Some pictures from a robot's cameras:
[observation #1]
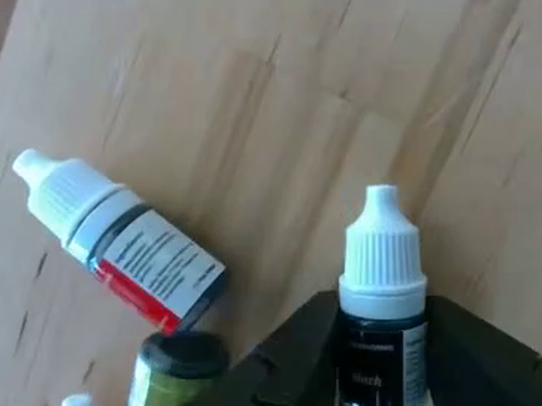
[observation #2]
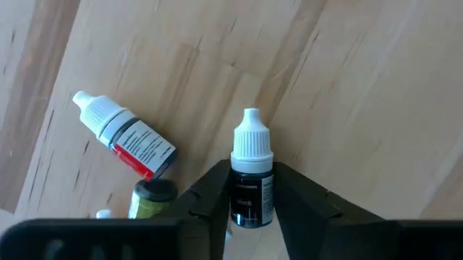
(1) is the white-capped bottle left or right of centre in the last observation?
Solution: Left.
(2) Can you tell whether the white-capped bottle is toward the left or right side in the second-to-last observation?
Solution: Left.
